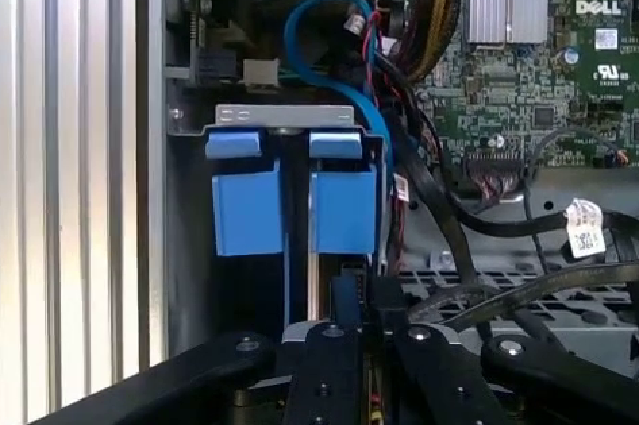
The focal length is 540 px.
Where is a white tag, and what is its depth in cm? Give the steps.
Location: (585, 228)
Endpoints: (566, 230), (602, 226)
Size in the image = √((602 - 566)² + (230 - 226)²) = 36 px
Real size ≈ 1.4 cm
Distance from the camera = focal length × real size / size in the image = 540 × 1.4 / 36 = 21.0 cm
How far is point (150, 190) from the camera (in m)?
0.158
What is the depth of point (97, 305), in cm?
32.9
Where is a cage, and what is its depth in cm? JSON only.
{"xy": [278, 116], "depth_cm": 16.9}
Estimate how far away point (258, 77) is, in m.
0.221
